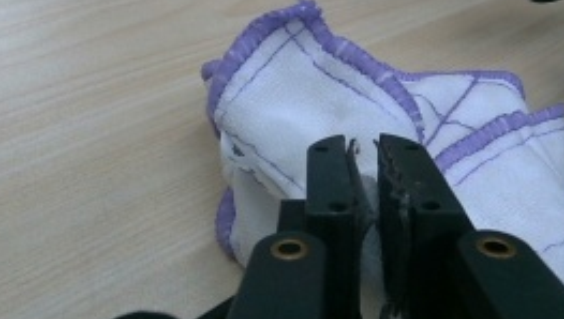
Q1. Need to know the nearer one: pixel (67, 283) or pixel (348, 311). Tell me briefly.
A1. Pixel (348, 311) is nearer.

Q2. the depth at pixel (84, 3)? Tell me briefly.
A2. 23.3 centimeters.

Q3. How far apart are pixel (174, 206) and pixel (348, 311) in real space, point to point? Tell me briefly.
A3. ~10.7 centimeters

